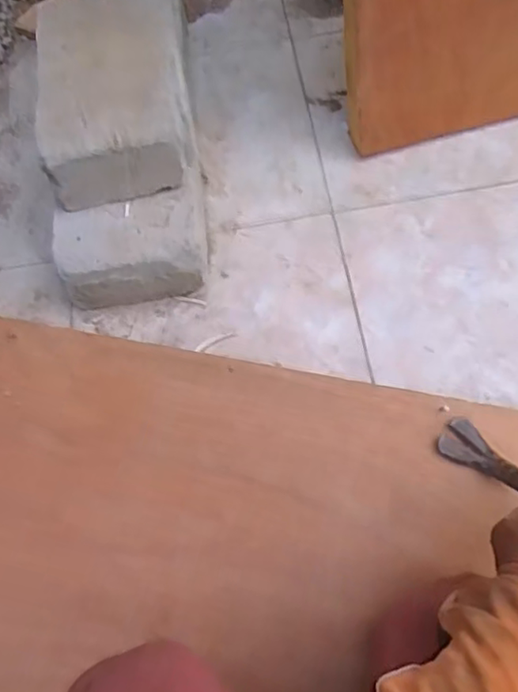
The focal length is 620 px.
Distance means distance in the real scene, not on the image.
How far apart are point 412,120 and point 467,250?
220 mm

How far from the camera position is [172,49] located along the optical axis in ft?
2.768

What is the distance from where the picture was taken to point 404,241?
2.975 feet

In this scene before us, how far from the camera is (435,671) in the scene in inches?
14.55

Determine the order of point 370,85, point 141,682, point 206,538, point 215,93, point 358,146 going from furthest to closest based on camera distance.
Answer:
point 215,93 > point 358,146 > point 370,85 > point 206,538 > point 141,682

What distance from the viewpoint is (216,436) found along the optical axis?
61.0 centimetres

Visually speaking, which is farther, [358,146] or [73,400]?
[358,146]

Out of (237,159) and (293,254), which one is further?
(237,159)

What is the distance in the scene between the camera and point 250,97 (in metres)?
1.088

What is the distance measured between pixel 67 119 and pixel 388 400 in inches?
21.59

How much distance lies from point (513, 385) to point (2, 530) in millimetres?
619

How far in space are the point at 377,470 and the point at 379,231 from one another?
437 millimetres

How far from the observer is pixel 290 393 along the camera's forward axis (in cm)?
61.1

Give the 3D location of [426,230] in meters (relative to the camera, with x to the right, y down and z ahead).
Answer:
(0.250, -0.171, 0.914)

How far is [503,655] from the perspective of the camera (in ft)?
1.183

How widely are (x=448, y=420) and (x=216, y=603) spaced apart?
0.282 meters

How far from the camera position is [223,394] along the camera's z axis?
24.17 inches

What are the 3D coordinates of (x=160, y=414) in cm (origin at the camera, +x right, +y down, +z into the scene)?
(-9.9, 6.8, 62.4)

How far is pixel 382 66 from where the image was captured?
864 mm

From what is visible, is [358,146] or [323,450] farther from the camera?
[358,146]

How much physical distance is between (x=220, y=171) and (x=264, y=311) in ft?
0.911

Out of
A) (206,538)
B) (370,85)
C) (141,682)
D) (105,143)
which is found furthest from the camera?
(370,85)

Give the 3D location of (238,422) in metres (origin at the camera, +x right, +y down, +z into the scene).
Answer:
(-0.020, 0.075, 0.610)
